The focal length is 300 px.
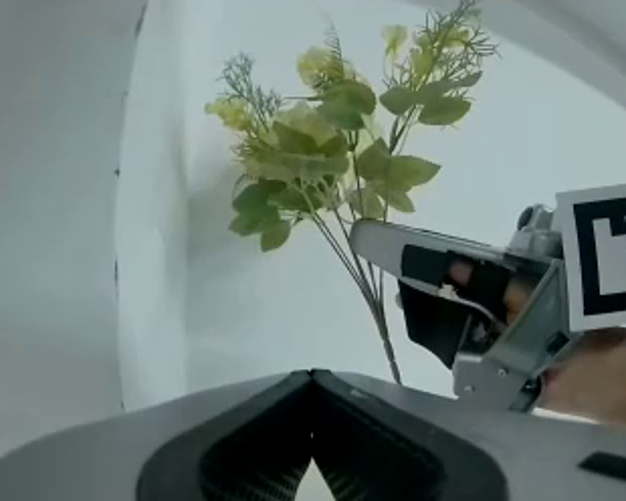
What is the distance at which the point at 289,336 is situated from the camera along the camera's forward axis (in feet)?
1.072

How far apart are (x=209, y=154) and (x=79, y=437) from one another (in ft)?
0.914

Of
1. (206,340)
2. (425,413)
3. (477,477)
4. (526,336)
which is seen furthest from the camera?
(206,340)

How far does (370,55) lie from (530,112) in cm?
28.0

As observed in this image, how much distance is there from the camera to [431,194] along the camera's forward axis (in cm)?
36.2

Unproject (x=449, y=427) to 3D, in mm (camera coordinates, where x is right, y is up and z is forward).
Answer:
(34, -45, 69)

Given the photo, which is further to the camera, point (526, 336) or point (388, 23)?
point (388, 23)

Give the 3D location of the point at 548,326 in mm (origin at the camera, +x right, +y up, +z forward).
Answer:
(116, -39, 129)

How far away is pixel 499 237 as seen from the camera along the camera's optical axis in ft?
1.298

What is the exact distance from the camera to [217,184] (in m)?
0.297

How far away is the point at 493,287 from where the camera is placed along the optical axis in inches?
6.09

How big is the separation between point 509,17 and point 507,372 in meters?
0.548

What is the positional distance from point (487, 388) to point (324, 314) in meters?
0.197

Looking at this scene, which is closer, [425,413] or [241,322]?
[425,413]

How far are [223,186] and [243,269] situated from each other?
88 millimetres

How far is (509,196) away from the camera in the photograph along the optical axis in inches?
15.44

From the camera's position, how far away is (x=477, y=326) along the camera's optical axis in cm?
17.4

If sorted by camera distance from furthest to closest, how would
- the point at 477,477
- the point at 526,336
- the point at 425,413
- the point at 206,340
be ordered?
the point at 206,340
the point at 526,336
the point at 425,413
the point at 477,477

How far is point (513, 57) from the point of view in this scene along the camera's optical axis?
380mm

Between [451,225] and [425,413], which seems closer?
[425,413]

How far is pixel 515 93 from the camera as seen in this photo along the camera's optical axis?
38.4cm

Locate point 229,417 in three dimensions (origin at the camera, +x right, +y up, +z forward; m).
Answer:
(-0.022, -0.045, 0.075)

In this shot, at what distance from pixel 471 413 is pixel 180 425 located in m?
0.077
